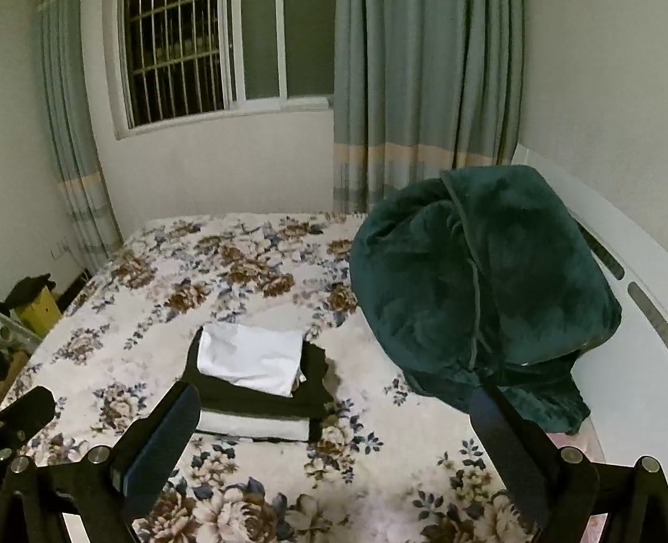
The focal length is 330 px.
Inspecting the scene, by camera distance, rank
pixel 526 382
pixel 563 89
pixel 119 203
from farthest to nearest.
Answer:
pixel 119 203 > pixel 563 89 > pixel 526 382

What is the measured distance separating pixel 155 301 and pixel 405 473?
0.989 metres

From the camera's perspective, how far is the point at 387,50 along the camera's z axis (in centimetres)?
127.3

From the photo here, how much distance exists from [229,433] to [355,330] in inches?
18.36

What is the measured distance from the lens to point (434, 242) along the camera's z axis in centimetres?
92.3

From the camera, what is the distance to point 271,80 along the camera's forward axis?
5.077ft

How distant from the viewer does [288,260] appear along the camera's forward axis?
1249 millimetres

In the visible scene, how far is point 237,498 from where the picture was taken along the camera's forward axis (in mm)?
549

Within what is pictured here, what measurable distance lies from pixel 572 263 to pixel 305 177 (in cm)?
137.3

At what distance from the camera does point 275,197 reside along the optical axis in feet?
5.938

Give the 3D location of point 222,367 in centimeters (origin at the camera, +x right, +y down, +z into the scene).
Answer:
(-21.8, 18.5, 59.5)

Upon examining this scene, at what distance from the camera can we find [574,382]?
0.733m

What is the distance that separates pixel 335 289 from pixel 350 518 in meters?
0.723

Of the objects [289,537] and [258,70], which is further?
[258,70]

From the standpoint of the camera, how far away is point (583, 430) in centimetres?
61.4

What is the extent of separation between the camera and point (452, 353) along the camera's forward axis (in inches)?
30.77

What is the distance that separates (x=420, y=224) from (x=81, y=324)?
4.112 feet

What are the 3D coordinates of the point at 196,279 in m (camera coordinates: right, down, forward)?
(-0.517, 0.028, 1.167)

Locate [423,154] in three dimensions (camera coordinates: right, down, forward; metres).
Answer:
(0.448, -0.592, 1.543)

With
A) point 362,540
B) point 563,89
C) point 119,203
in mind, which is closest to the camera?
point 362,540

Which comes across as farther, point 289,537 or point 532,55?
point 532,55

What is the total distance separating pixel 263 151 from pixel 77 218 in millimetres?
1438

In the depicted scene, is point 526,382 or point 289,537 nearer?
point 289,537
